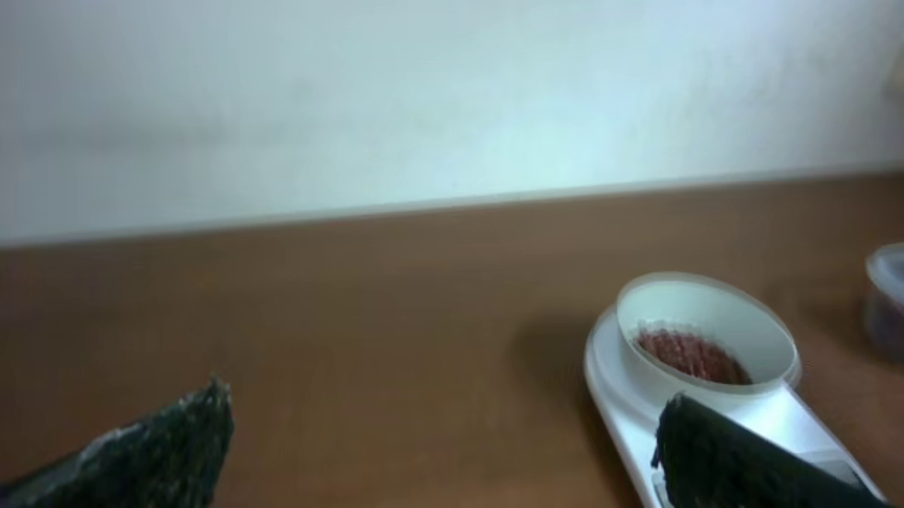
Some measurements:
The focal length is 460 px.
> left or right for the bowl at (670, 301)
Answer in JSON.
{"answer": "right"}
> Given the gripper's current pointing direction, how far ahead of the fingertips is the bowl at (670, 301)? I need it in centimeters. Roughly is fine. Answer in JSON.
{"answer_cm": 27}
